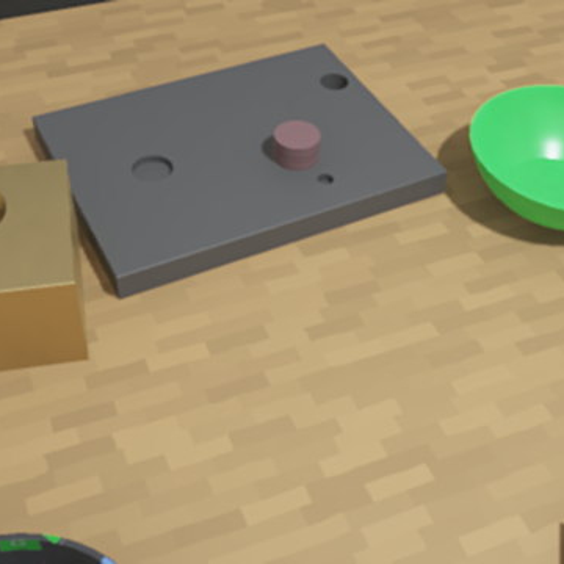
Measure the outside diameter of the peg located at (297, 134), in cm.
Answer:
2.8
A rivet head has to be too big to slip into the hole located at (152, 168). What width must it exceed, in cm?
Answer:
2.5
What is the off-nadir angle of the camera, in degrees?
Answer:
43
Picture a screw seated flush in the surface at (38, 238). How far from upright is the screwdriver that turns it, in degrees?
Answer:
0
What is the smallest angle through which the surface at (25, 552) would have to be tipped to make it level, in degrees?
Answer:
88
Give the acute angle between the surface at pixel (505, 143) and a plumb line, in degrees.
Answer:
42
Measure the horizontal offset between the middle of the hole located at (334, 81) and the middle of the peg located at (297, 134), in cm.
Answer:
8.6
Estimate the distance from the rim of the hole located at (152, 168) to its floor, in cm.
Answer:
0.5
